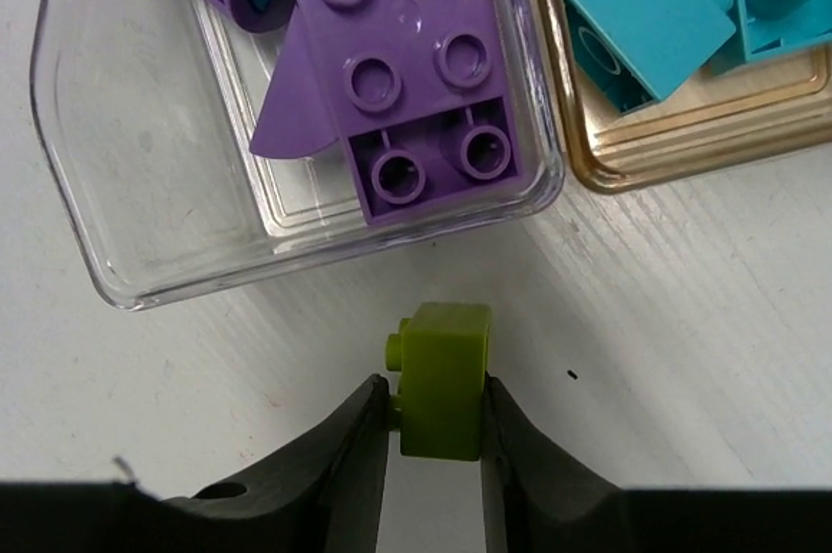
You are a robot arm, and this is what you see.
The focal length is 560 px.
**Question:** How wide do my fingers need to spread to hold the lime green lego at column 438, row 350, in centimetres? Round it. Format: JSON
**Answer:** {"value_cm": 2}

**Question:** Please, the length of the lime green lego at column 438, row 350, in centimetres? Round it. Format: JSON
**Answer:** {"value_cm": 4}

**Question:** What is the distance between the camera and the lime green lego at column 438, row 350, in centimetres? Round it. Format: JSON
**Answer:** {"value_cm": 13}

